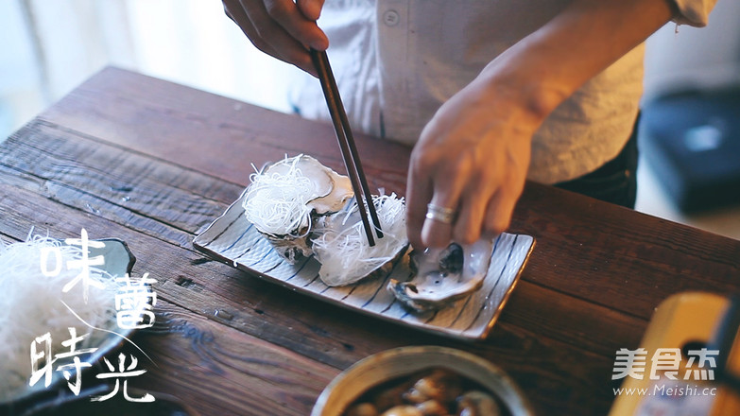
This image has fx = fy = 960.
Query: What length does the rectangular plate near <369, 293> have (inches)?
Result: about 10.9in
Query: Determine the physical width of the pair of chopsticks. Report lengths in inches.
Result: about 0.5in
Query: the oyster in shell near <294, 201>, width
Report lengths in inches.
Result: about 2.7in
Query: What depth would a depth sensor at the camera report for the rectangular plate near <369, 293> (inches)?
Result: about 32.6in
